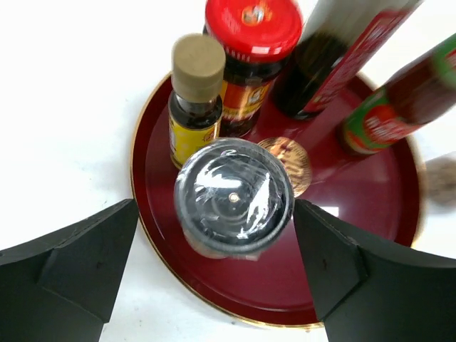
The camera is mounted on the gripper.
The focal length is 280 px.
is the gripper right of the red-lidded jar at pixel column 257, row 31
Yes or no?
no
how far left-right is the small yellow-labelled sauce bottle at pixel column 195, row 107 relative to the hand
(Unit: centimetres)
1 centimetre to the left
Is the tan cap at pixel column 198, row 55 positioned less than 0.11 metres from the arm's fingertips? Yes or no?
yes
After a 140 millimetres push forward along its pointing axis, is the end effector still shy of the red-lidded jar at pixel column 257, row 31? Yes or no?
no
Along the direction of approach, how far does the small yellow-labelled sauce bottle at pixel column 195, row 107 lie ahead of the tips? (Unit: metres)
0.06 metres
